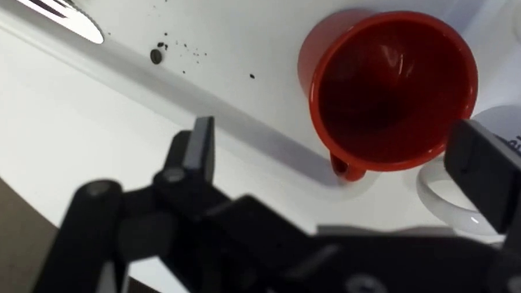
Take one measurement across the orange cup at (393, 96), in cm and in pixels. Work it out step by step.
Real size: about 8.4 cm
Edge pixels: (393, 12), (393, 170)
Size in the image = 170 - 12 = 158 px
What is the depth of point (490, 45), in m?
0.299
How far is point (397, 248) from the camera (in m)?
0.094
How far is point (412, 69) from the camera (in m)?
0.289
